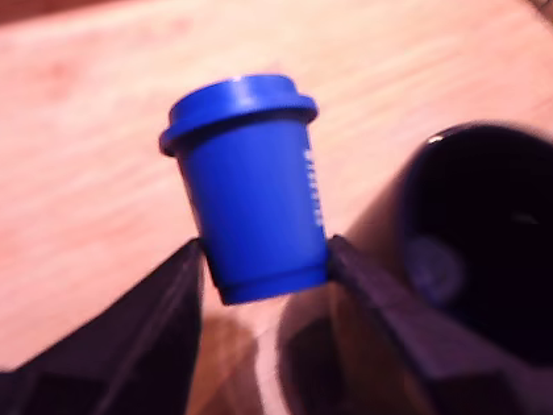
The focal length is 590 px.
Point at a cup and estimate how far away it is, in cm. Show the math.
Pixel: (237, 137)
Endpoints: (228, 81), (274, 294)
Size in pixels = √((274 − 228)² + (294 − 81)²) = 218 px
Physical size ≈ 4.3 cm
Depth = focal length × physical size / size in pixels = 590 × 4.3 / 218 = 11.6 cm
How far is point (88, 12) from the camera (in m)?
0.283
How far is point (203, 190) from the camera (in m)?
0.121
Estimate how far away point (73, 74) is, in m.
0.260
